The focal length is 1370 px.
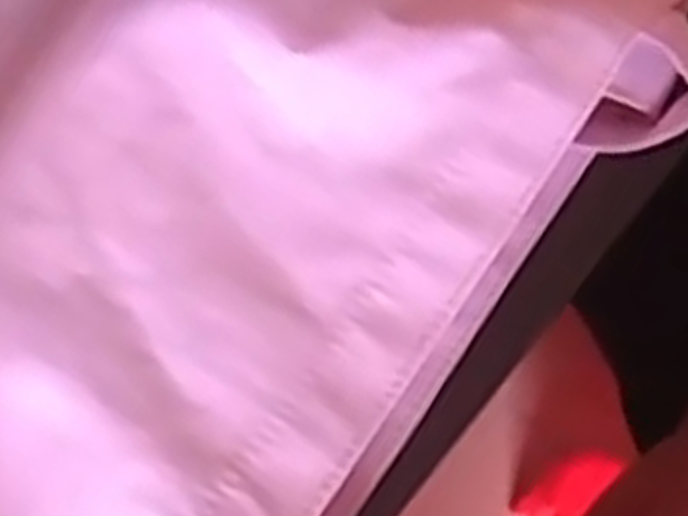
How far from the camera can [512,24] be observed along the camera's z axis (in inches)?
10.83

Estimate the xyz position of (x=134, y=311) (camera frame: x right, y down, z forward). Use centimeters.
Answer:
(-4.0, 1.0, 26.0)

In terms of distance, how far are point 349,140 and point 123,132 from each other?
4.5 cm

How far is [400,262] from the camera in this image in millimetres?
267

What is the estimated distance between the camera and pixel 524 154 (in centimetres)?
26.9

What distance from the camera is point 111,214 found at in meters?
0.265

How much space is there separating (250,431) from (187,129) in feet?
0.206

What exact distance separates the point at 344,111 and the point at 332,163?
0.035ft

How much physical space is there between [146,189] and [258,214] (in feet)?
0.074

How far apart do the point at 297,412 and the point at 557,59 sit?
0.281ft

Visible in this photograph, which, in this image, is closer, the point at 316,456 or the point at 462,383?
the point at 316,456

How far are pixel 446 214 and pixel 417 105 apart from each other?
22 millimetres

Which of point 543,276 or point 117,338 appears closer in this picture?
point 117,338

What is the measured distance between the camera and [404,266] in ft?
0.877

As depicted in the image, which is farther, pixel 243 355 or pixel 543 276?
pixel 543 276

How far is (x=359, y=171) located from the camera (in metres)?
0.272

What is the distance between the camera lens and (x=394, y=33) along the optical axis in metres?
0.274

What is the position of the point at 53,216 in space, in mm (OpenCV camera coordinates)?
(-57, -8, 264)

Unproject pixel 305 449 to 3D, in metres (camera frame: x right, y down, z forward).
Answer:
(-0.007, 0.035, 0.253)

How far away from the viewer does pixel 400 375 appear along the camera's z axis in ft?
0.853

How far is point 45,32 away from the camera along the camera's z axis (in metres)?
0.281
